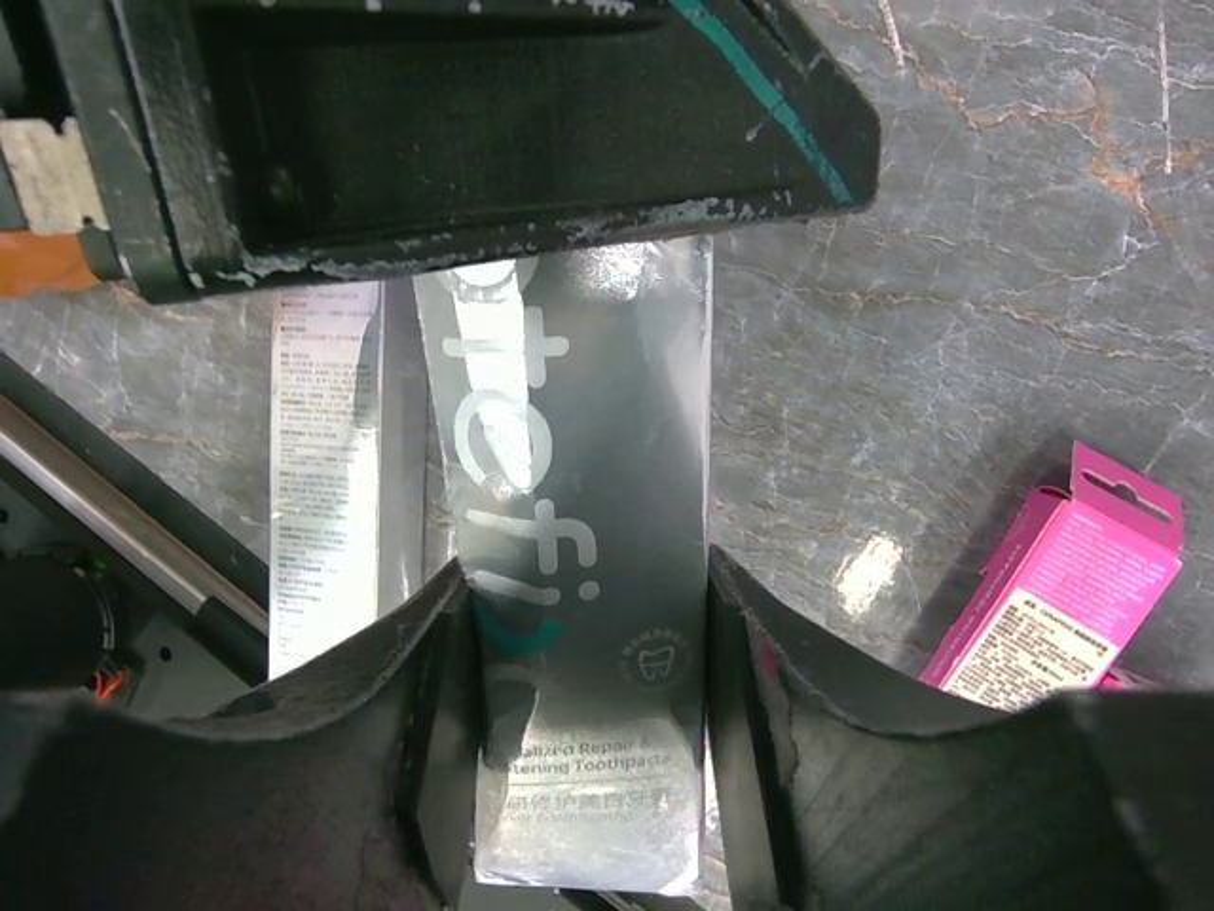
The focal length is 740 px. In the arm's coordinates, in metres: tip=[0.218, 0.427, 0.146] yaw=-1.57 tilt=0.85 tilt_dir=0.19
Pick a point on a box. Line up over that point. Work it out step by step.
Box: at (1085, 560)
Where the gripper would land: (594, 560)
Offset right in the picture ≈ 0.128 m
Offset up in the picture ≈ -0.014 m
Picture right, in the arm's axes = (cos(yaw), sin(yaw)) = (cos(-1.57), sin(-1.57)) = (0.001, -1.000)
Picture up, in the arm's axes = (-sin(yaw), cos(yaw)) = (1.000, 0.001)
Move = offset right * picture right + offset up * picture up = 0.128 * (0.001, -1.000) + (-0.014) * (1.000, 0.001) = (-0.014, -0.128) m
Target = tip + move = (0.218, 0.427) + (-0.014, -0.128) = (0.204, 0.299) m
Length of the move = sqrt((-0.014)^2 + (-0.128)^2) = 0.129 m
Lined up to begin with (within 0.02 m)? 0.129 >= 0.02, so no
